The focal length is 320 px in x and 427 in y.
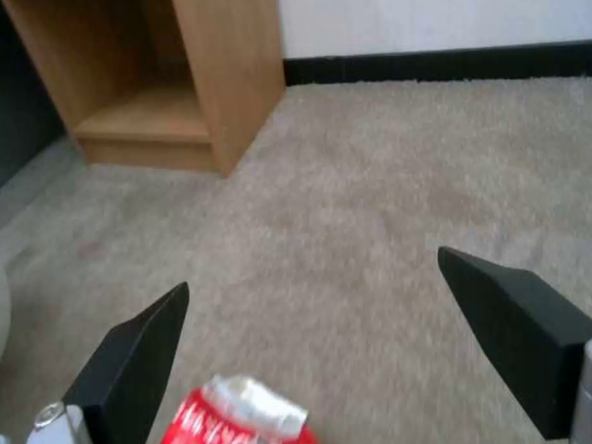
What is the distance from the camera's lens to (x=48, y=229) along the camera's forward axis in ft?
1.848

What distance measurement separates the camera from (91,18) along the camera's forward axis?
68.1cm

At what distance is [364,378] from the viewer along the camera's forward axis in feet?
0.996

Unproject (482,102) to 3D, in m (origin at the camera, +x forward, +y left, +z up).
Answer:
(0.579, -0.343, 0.165)

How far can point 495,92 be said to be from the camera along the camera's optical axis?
59.2 centimetres

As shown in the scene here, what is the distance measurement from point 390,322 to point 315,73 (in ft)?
1.759

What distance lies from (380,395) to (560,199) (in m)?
0.317

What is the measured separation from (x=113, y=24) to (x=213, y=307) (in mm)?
641

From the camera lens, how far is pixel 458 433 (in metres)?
0.262

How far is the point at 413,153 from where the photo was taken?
0.518 metres

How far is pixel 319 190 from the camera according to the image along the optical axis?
1.634 ft

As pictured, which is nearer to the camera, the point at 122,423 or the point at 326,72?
the point at 122,423

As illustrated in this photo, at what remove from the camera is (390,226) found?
42.4cm

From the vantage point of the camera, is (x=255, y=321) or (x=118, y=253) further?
(x=118, y=253)

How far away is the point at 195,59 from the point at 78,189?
36.4cm

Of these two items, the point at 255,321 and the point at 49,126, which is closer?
the point at 255,321

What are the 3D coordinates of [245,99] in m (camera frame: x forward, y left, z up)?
(0.604, 0.098, 0.178)

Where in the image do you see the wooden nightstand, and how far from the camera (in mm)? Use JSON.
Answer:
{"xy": [177, 90], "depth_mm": 702}
